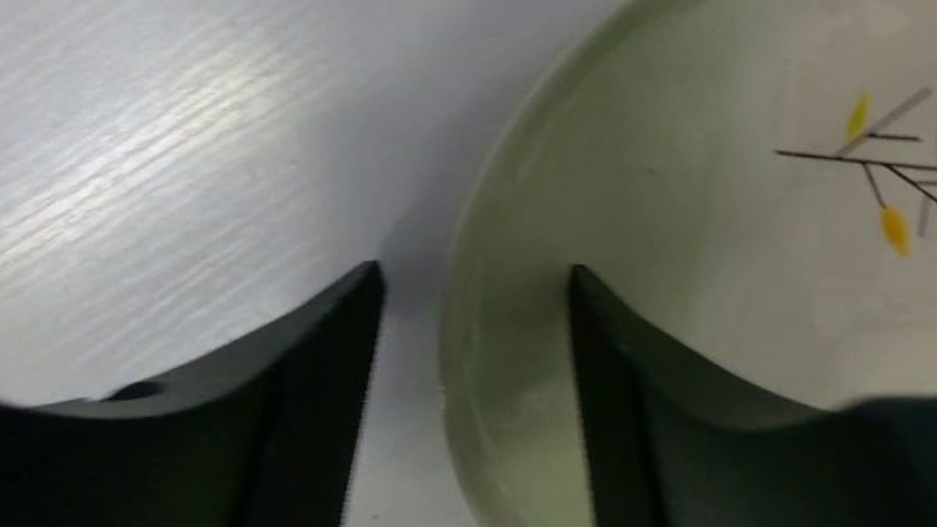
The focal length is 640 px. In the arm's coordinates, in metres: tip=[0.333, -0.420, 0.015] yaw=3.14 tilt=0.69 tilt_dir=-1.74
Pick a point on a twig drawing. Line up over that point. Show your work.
Twig drawing: pixel (924, 179)
Spot straight below the gripper: (469, 273)
Gap right in the image: about 0.115 m
Gap up in the image: about 0.022 m
Image right, in the arm's axes = (cos(yaw), sin(yaw)) = (cos(3.14), sin(3.14)) = (-1.000, 0.002)
Image up, in the arm's axes = (-sin(yaw), cos(yaw)) = (-0.002, -1.000)
Move = gap right * image right + gap up * image up = 0.115 * (-1.000, 0.002) + 0.022 * (-0.002, -1.000) = (-0.115, -0.022) m
New position = tip + move = (0.333, -0.420) + (-0.115, -0.022) = (0.218, -0.442) m
Distance to move = sqrt((-0.115)^2 + (-0.022)^2) = 0.117 m
Lined up to begin with (within 0.02 m)? 0.117 >= 0.02, so no
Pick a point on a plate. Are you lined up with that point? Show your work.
Plate: pixel (774, 148)
Spot straight below the gripper: (469, 273)
Gap right in the image: about 0.073 m
Gap up in the image: about 0.030 m
Image right, in the arm's axes = (cos(yaw), sin(yaw)) = (cos(3.14), sin(3.14)) = (-1.000, 0.002)
Image up, in the arm's axes = (-sin(yaw), cos(yaw)) = (-0.002, -1.000)
Move = gap right * image right + gap up * image up = 0.073 * (-1.000, 0.002) + 0.030 * (-0.002, -1.000) = (-0.073, -0.030) m
New position = tip + move = (0.333, -0.420) + (-0.073, -0.030) = (0.260, -0.450) m
Distance to move = sqrt((-0.073)^2 + (-0.030)^2) = 0.079 m
Lined up (within 0.02 m)? 0.079 >= 0.02, so no
